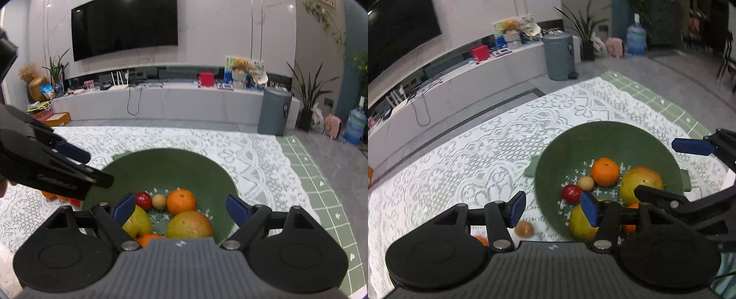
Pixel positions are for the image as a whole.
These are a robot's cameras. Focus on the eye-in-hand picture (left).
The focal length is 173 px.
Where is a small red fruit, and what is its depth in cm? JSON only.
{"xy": [143, 200], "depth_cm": 26.4}
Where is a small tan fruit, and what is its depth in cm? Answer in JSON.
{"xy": [159, 201], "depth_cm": 26.3}
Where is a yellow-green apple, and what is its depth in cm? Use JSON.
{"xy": [138, 224], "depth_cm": 19.4}
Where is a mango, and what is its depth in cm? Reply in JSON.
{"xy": [189, 225], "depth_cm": 18.3}
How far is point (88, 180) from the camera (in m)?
0.125
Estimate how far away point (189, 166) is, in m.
0.279
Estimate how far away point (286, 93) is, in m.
1.130
